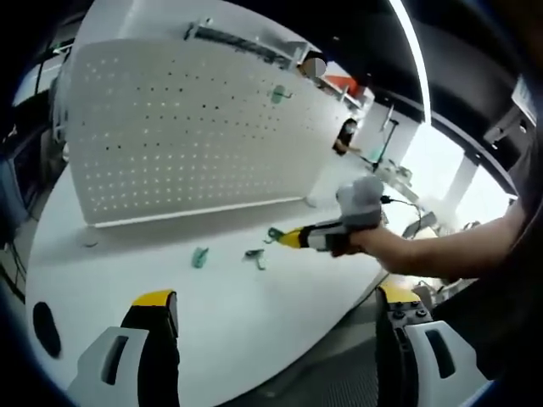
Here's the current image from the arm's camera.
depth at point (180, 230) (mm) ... 360
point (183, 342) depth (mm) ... 184
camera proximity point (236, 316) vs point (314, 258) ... point (236, 316)
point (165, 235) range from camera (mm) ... 333
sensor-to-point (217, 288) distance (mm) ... 286
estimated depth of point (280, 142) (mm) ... 442
